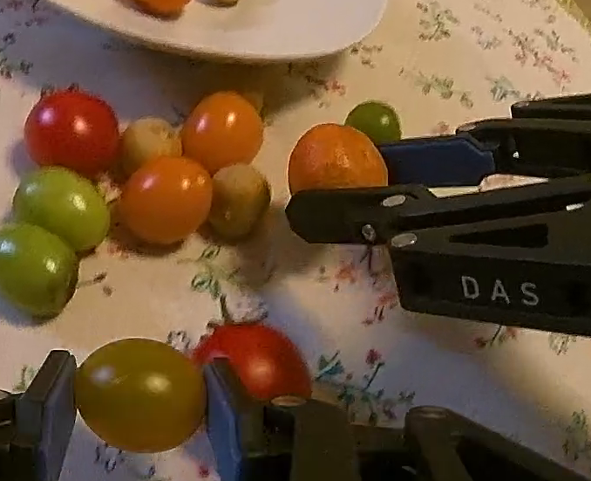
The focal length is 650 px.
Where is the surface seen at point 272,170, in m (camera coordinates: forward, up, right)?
(0.278, 0.030, -0.010)

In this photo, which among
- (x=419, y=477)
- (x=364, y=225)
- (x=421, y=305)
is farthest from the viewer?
(x=364, y=225)

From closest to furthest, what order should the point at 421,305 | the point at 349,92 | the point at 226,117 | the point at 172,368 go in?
the point at 172,368
the point at 421,305
the point at 226,117
the point at 349,92

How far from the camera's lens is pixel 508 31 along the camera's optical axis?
17.07 inches

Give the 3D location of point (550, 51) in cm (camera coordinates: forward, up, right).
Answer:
(43.9, 13.3, 19.3)

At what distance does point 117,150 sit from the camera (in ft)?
0.788

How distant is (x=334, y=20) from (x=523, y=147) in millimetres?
146

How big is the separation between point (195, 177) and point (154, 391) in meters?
0.105

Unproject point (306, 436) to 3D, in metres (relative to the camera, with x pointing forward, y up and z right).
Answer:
(0.093, -0.029, 0.002)

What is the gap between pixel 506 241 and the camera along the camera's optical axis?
15.3 centimetres

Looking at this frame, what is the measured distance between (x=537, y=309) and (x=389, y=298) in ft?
0.382

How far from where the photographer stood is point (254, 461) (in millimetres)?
101

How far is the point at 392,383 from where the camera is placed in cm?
23.3

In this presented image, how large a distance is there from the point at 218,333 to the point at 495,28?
338 millimetres

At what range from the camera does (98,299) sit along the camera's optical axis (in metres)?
0.217

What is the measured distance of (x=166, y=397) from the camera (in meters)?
0.138

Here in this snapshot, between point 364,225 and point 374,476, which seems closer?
point 374,476

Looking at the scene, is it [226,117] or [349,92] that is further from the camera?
[349,92]

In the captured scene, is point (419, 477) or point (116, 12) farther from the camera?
point (116, 12)

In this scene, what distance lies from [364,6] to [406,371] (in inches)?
7.54

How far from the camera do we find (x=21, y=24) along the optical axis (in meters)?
0.285

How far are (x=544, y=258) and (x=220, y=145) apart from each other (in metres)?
0.149

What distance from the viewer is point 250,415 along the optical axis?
0.113m
